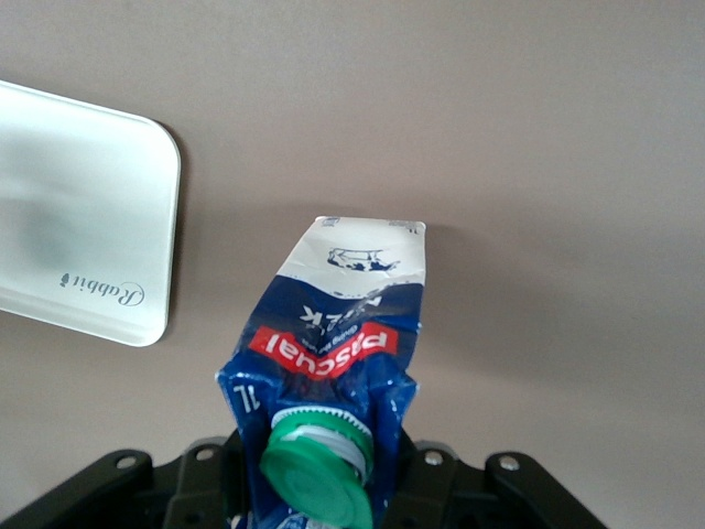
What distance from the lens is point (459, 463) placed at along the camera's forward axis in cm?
11.2

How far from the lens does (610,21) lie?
290mm

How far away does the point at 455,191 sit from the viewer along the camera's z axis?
34.3 centimetres

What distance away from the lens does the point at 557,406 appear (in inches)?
15.78

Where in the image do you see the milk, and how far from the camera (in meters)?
(336, 331), 0.158 meters

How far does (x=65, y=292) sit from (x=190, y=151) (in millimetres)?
202

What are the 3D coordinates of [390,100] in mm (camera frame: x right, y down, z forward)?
(27, -126, 325)

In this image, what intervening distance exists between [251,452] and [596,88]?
329 mm

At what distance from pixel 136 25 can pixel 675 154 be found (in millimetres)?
422

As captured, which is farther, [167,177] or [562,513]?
[167,177]

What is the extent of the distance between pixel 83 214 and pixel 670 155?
491 millimetres

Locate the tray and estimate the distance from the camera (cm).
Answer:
(78, 220), 39.0 cm

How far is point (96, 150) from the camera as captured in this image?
1.196 feet

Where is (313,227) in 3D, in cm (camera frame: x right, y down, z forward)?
(-2.7, -2.5, 27.7)

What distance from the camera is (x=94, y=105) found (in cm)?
35.2

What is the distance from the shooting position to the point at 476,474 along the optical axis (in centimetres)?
10.7

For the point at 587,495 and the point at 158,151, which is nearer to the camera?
the point at 158,151

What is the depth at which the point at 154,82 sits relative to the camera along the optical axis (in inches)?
13.41
